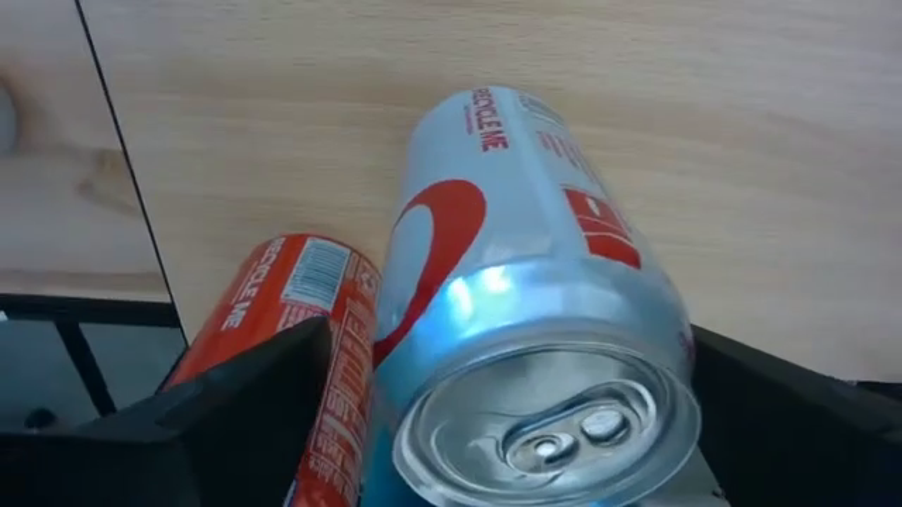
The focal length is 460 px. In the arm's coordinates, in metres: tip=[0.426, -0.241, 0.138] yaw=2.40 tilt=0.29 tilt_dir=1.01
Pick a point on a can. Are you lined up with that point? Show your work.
Can: pixel (533, 345)
Going straight down, the gripper lands at: (497, 337)
Offset right in the image ≈ 0.000 m
Offset up in the image ≈ 0.026 m
Image right, in the arm's axes = (cos(yaw), sin(yaw)) = (cos(2.40), sin(2.40)) = (-0.737, 0.675)
Image up, in the arm's axes = (-sin(yaw), cos(yaw)) = (-0.675, -0.737)
Move = offset right × image right + offset up × image up = 0.000 × (-0.737, 0.675) + 0.026 × (-0.675, -0.737) = (-0.018, -0.019) m
New position = tip + move = (0.426, -0.241) + (-0.018, -0.019) = (0.408, -0.260) m
Distance to move = √((-0.018)² + (-0.019)²) = 0.026 m
Lined up (within 0.02 m)? 0.026 ≥ 0.02, so no
